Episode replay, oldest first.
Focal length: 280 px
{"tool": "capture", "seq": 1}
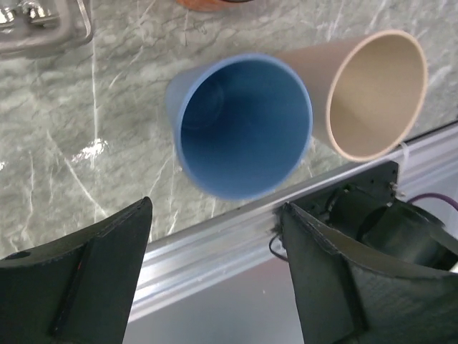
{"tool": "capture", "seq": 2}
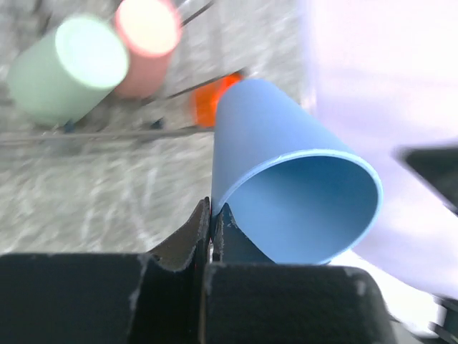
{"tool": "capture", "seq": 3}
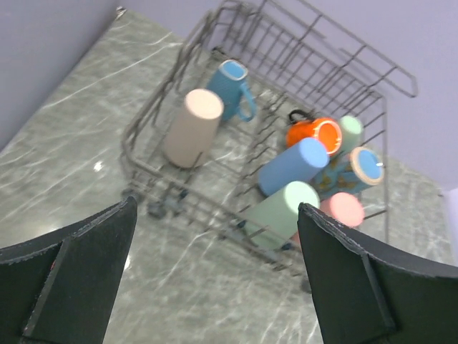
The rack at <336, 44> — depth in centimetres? 65.4
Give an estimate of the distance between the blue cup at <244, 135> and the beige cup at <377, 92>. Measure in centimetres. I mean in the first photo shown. 11.6
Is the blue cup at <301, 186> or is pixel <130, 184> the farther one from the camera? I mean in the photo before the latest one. pixel <130, 184>
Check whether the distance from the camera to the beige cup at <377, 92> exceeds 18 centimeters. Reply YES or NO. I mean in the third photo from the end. YES
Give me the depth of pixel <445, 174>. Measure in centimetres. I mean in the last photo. 91.5
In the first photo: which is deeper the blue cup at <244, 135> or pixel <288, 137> blue cup at <244, 135>
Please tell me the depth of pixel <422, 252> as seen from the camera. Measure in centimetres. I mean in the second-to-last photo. 68.0
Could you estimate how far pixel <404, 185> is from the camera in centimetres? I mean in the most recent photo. 87.0
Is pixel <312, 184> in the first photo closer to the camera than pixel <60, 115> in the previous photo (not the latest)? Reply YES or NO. NO
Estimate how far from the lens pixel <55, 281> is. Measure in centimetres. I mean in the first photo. 6.9
